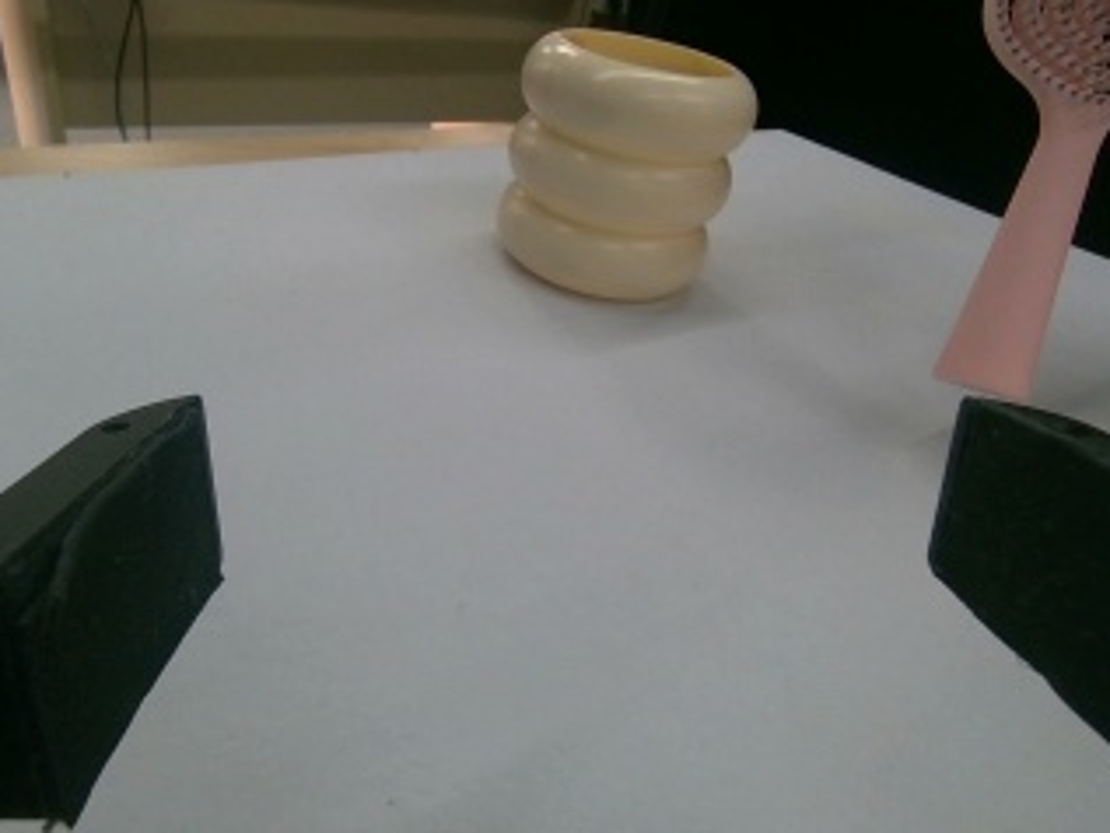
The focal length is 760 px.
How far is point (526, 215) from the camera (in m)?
0.345
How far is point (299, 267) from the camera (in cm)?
33.0
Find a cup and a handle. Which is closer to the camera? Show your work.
Cup: pixel (632, 131), depth ≈ 30.5 cm
Handle: pixel (992, 351), depth ≈ 27.2 cm
Compare the depths: 27.2 < 30.5
Closer: handle
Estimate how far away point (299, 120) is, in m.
1.565
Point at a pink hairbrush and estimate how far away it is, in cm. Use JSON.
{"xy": [1097, 50], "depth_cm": 25.7}
